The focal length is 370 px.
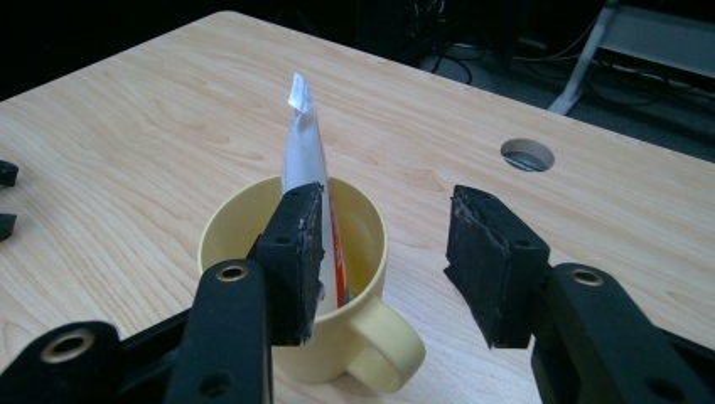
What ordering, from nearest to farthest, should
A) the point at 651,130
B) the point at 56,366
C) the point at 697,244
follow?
the point at 56,366 → the point at 697,244 → the point at 651,130

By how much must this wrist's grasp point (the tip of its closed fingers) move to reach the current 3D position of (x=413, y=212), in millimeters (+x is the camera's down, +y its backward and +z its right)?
(3, -192, 39)

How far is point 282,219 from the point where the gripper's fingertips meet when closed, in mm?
38

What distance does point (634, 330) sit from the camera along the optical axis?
5.5 cm

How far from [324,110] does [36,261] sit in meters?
0.29

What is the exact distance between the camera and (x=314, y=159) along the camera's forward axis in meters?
0.14

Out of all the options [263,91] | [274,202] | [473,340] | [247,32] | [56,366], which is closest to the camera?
[56,366]

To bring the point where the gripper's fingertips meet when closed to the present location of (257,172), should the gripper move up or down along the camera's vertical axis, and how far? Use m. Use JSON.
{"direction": "up", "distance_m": 0.034}

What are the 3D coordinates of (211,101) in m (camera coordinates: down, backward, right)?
(-0.117, -0.427, -0.170)

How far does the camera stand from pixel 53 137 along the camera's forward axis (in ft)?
1.28

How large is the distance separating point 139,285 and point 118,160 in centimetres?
15.9

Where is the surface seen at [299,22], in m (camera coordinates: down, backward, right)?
(-0.735, -1.497, -0.236)

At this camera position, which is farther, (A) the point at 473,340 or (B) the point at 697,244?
(B) the point at 697,244

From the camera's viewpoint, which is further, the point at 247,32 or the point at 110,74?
the point at 247,32

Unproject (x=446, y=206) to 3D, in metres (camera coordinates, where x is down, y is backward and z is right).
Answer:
(0.004, -0.308, 0.075)

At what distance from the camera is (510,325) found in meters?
0.08

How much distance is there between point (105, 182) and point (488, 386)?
0.36 metres

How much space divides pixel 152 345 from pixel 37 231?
334 mm

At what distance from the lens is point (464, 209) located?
0.10 m

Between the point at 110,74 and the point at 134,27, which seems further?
the point at 134,27

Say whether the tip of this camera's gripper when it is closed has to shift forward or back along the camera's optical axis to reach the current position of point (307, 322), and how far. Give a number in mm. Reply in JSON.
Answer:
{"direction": "back", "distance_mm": 32}

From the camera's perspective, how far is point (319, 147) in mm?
140

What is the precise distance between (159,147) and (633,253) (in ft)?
1.41

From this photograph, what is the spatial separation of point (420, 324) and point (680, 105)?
1.83m

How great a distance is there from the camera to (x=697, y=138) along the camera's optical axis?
1.34 metres

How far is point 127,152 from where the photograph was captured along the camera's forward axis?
1.209 feet

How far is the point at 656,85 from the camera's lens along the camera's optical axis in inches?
61.76
